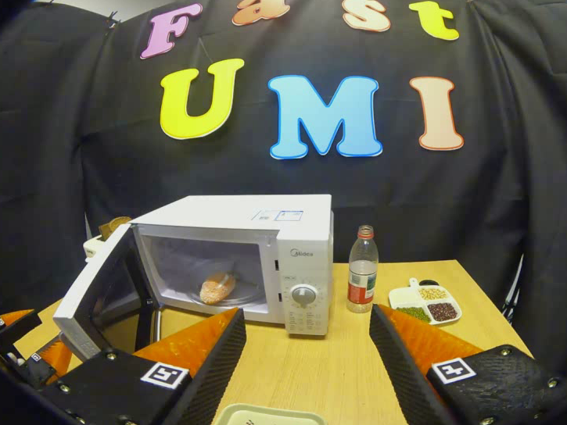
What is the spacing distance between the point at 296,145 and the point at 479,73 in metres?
0.877

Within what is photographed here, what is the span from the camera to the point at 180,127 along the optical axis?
2.527 feet

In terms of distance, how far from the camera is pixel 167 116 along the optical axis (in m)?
0.749

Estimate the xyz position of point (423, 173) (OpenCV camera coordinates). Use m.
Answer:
(0.496, -0.159, 0.790)

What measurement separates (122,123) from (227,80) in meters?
0.416

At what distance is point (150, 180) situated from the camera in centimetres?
78.4

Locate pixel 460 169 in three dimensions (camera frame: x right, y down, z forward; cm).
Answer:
(64.8, -17.8, 75.4)

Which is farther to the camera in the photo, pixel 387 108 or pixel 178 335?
pixel 387 108

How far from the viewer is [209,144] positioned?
2.648 ft

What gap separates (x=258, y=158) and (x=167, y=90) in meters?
0.447

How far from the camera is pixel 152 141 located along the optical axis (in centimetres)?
75.8

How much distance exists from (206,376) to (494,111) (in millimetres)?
1181

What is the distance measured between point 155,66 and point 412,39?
1014mm

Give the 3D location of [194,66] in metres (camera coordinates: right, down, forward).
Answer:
(-0.338, -0.594, 0.734)

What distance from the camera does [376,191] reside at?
33.08 inches

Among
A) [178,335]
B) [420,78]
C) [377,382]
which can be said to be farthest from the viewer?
[420,78]

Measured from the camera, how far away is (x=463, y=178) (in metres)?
0.755

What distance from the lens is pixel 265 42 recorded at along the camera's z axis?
0.756 m

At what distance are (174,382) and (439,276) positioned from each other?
2.824 feet

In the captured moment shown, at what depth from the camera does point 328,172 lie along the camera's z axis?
0.856 meters

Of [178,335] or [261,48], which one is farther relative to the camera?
[261,48]

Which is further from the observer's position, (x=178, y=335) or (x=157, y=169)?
(x=157, y=169)

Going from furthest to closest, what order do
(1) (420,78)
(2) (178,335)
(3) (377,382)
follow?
1. (1) (420,78)
2. (3) (377,382)
3. (2) (178,335)
